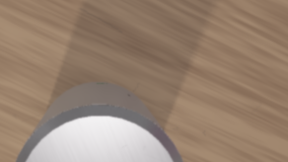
> depth check: point (103, 133) vs point (175, 6), which is farther
Point (175, 6) sits farther back.
> Find the distance between point (186, 93) and the camera. Report lengths in millimetres.
300 millimeters from the camera.
> What's the camera depth reading for point (157, 50) (millimetres)?
Around 295 millimeters.
> What's the z-distance of point (270, 59) from the camera (millimetres)?
It's 303 millimeters away.
> So how far away from us is point (180, 106) in this picture (millimetres)?
About 300 millimeters.
> Depth estimate for point (239, 118), please. Report lengths in millimetres.
It's about 305 millimeters away.
